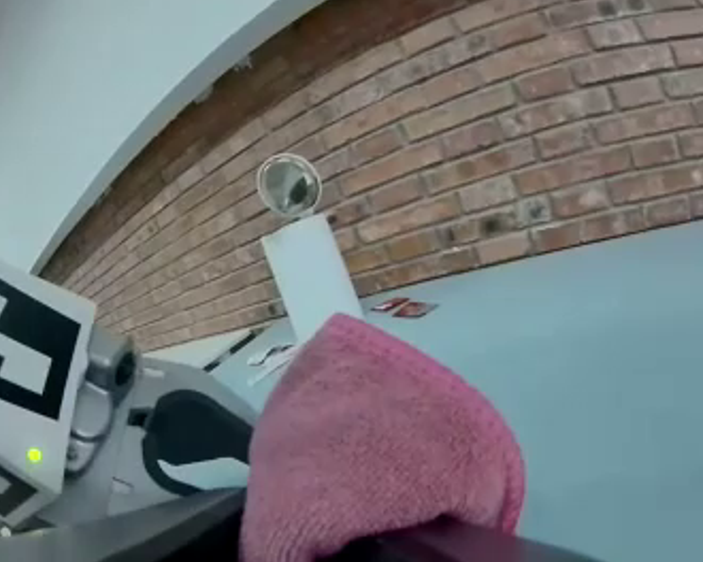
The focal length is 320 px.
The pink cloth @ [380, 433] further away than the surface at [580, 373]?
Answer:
no
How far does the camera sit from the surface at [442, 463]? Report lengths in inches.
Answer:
2.8 in
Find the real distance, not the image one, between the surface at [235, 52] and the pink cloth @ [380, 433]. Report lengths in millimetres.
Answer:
874 mm
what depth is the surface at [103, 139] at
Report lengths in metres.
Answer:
0.811 m
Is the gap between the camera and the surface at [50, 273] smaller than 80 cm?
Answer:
no
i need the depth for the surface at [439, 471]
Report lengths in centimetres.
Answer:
7.0 cm
